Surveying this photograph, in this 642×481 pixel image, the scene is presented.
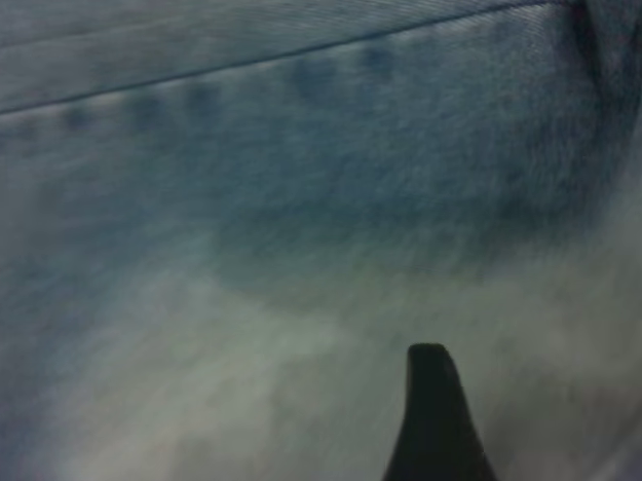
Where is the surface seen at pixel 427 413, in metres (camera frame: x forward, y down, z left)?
(0.098, 0.027, -0.017)

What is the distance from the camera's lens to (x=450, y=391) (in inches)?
4.12

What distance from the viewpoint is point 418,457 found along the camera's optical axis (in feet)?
0.284

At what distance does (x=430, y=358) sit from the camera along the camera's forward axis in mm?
117

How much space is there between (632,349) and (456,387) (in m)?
0.078

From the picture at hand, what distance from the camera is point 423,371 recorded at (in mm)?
112

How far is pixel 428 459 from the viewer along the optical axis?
8.6 cm

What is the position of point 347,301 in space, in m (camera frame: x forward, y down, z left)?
(0.170, 0.017, -0.007)

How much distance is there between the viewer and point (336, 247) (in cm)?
17.3

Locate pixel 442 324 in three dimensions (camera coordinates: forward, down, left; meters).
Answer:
(0.166, 0.022, -0.032)

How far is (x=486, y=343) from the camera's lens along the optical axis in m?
0.164

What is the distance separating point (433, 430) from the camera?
0.307 feet

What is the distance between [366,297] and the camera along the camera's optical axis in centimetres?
17.0
